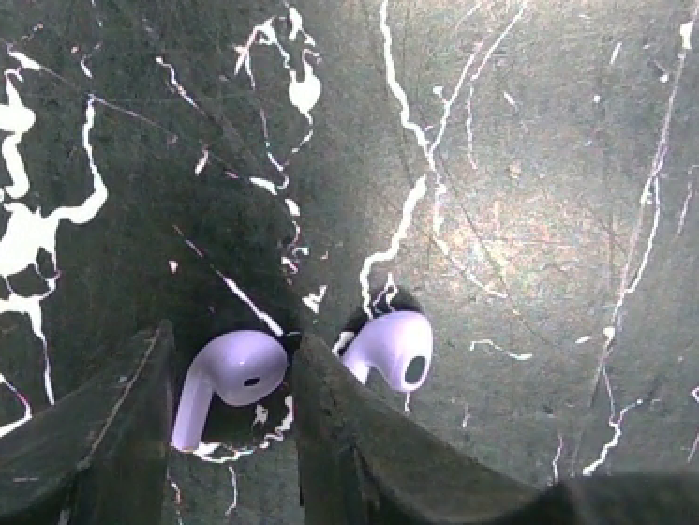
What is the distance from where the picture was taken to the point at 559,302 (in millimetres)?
157

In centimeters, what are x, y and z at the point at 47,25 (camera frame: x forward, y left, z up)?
(12.7, 5.5, 4.3)

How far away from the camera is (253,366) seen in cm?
14.8

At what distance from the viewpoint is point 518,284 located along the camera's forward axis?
0.15m

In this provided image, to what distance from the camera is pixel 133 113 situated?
0.13m

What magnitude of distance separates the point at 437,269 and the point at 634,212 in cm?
3.9

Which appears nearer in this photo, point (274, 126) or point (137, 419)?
point (137, 419)

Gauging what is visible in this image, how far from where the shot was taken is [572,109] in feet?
0.47

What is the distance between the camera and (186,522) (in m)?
0.17

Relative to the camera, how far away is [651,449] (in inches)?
6.74

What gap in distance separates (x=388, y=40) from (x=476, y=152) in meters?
0.03

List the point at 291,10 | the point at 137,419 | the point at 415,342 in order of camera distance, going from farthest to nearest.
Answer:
the point at 415,342
the point at 291,10
the point at 137,419

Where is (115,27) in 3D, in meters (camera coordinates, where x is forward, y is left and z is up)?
(0.129, 0.043, 0.043)

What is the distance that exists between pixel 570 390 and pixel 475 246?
1.57 inches

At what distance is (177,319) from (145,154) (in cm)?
3.5

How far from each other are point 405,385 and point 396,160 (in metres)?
0.05

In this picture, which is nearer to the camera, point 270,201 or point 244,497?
point 270,201

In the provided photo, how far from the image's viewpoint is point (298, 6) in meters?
0.13

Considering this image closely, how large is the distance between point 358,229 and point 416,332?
0.080 feet

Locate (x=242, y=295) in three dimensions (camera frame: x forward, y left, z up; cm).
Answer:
(14.9, 2.2, -0.7)

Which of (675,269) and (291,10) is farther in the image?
(675,269)

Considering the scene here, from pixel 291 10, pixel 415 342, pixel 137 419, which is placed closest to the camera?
pixel 137 419

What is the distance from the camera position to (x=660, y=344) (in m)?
0.16
